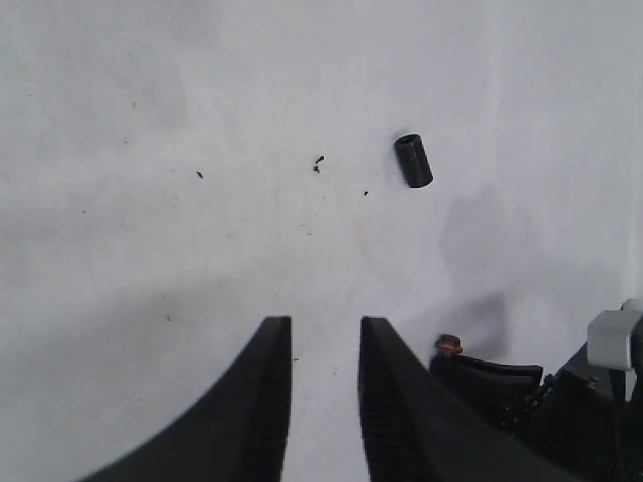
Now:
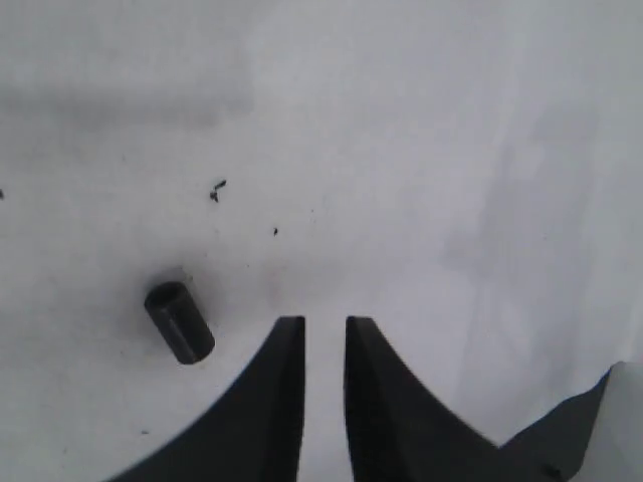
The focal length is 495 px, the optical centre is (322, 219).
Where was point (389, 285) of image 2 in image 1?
[442, 239]
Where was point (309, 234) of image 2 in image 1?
[380, 203]
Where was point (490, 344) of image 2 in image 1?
[528, 284]
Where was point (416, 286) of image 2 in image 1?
[462, 238]
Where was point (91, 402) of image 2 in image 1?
hidden
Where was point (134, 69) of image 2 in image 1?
[259, 99]
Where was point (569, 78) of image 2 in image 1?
[532, 55]
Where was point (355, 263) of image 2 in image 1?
[415, 223]
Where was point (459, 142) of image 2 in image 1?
[466, 116]
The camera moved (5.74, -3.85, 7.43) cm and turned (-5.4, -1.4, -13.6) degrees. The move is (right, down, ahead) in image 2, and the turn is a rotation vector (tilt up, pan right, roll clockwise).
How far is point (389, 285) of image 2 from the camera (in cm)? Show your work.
In image 1: (442, 239)
Lens distortion: small
Without the rotation = (442, 239) rotated by (5.4, 1.4, 13.6) degrees = (452, 222)
Parallax in x = 452 - 389 = 63 px
Pixels from centre = 452 - 322 = 130 px
Depth = (focal length · move right - pixels from centre · move ahead) / parallax = (495 · 5.74 - 130 · 7.43) / 63 = (2841.3 - 965.9) / 63 = 1875.4 / 63 = 29.8 cm
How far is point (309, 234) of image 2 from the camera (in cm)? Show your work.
In image 1: (380, 203)
Lens distortion: small
Without the rotation = (380, 203) rotated by (5.4, 1.4, 13.6) degrees = (400, 172)
Parallax in x = 400 - 309 = 91 px
Pixels from centre = 400 - 322 = 78 px
Depth = (focal length · move right - pixels from centre · move ahead) / parallax = (495 · 5.74 - 78 · 7.43) / 91 = (2841.3 - 579.54) / 91 = 2261.76 / 91 = 24.9 cm
